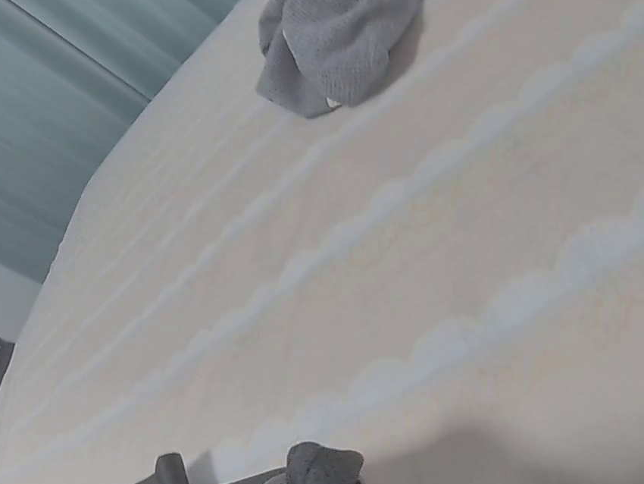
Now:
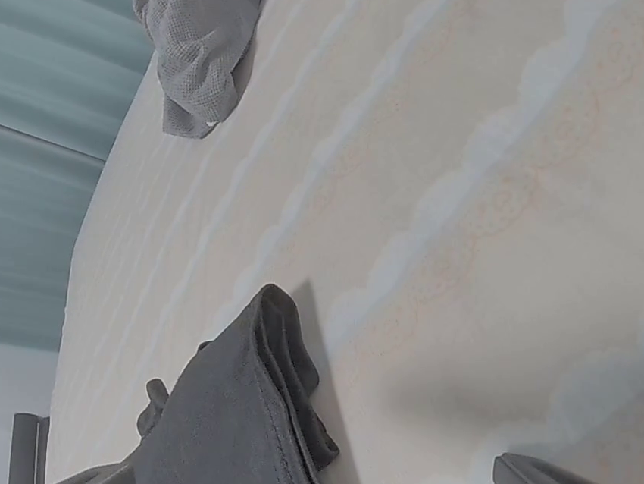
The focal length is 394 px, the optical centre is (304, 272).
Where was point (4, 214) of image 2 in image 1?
[27, 125]
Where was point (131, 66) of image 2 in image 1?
[207, 10]
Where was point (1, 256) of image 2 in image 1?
[11, 166]
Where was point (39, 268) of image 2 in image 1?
[46, 190]
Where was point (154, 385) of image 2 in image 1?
[170, 460]
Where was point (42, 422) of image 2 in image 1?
[4, 348]
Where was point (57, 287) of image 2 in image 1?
[59, 214]
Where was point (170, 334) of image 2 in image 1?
[204, 375]
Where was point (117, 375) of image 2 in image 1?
[106, 371]
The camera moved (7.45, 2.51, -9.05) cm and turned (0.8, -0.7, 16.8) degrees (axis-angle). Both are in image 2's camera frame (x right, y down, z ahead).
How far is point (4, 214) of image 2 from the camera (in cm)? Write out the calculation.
Same point in image 1: (27, 125)
Lens distortion: too large to triangulate
Depth ≈ 155.7 cm
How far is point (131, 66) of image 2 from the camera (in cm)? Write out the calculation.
Same point in image 1: (207, 10)
Lens distortion: too large to triangulate
Depth ≈ 130.0 cm
